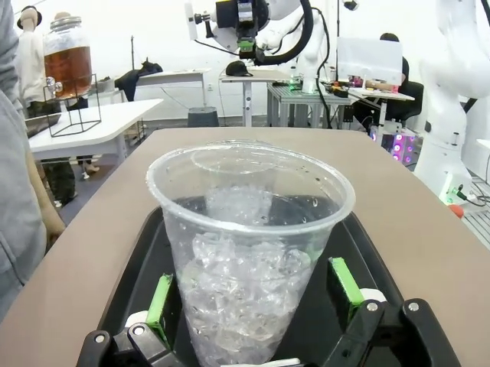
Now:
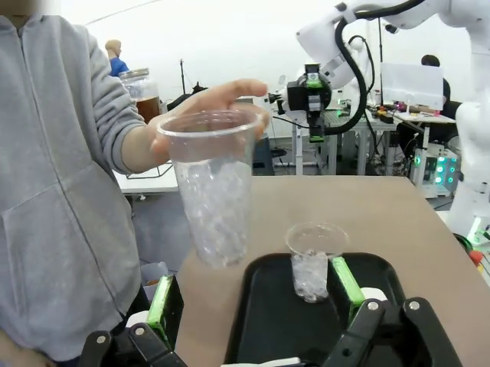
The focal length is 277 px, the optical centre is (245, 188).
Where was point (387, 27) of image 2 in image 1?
[345, 3]
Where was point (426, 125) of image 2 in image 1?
[383, 101]
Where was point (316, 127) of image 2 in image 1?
[247, 39]
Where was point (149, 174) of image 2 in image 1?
[73, 130]
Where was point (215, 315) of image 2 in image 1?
[103, 273]
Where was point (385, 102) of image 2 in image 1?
[340, 79]
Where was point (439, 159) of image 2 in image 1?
[396, 137]
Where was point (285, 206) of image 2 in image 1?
hidden
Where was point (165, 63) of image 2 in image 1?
[116, 39]
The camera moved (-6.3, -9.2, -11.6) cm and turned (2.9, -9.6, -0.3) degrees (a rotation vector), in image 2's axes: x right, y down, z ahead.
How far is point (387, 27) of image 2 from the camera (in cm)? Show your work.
In image 1: (345, 3)
Lens distortion: too large to triangulate
Depth by eye ≈ 208.4 cm
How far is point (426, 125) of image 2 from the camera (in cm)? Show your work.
In image 1: (383, 101)
Lens distortion: too large to triangulate
Depth by eye ≈ 211.3 cm
